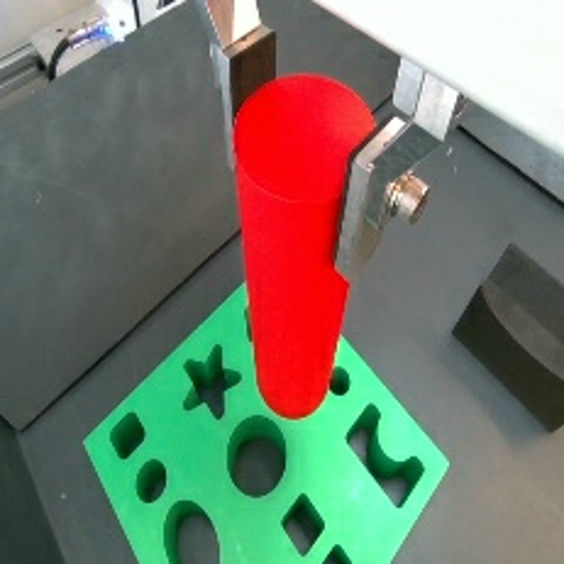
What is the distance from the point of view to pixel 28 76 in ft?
2.155

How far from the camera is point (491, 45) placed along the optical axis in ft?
0.214

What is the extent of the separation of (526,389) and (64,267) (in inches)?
18.82

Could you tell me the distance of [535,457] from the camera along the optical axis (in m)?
0.379

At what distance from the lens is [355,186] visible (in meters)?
0.117

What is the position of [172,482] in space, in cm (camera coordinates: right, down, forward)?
(-9.3, 12.6, 32.0)

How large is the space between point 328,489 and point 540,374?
0.222 metres

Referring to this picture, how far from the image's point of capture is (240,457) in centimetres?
37.5

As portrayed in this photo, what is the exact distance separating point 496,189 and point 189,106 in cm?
41.9

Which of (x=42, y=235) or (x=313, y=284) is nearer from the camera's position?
(x=313, y=284)

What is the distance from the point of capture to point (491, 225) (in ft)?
1.651

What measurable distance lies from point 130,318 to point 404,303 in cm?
32.1

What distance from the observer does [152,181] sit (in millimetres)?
427

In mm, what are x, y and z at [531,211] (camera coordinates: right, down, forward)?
(333, -71, 513)

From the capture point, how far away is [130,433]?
14.23 inches

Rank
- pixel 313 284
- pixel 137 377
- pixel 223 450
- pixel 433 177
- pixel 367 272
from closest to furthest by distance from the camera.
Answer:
pixel 313 284, pixel 223 450, pixel 137 377, pixel 367 272, pixel 433 177

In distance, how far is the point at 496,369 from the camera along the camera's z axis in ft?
1.339

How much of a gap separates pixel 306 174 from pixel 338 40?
0.528 metres

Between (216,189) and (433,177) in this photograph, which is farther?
(433,177)

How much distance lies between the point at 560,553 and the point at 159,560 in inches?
13.63

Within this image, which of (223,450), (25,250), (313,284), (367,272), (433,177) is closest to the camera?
(313,284)

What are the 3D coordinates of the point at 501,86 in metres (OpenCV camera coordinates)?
(0.038, -0.026, 0.067)
